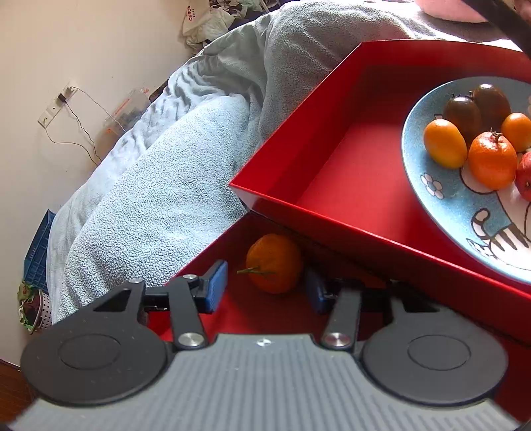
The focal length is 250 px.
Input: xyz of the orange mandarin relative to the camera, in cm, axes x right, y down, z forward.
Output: [0.5, 3.1, 14.3]
